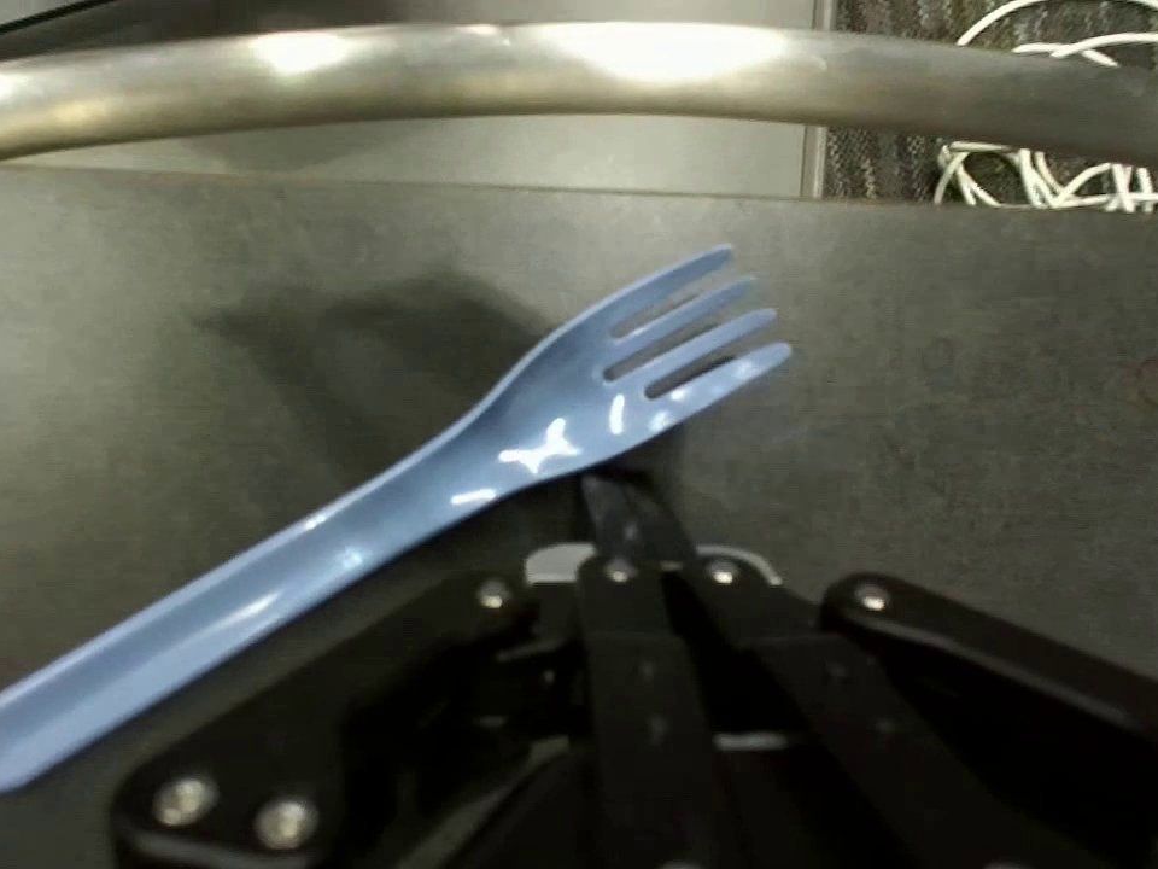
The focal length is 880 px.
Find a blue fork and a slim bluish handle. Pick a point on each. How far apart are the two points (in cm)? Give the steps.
Blue fork: pixel (565, 414), depth ≈ 16.7 cm
Slim bluish handle: pixel (104, 683), depth ≈ 17.1 cm
Gap in the image plane ≈ 10.2 cm
Depth gap = 17.1 - 16.7 = 0.4 cm
Straight-line distance = √(gap in the image plane² + depth gap²) = √(10.2² + 0.4²) = 10.2 cm
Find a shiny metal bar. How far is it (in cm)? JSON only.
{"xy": [409, 70], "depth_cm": 23.7}
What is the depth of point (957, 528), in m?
0.176
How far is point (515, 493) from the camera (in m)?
0.171
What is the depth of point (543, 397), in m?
0.166
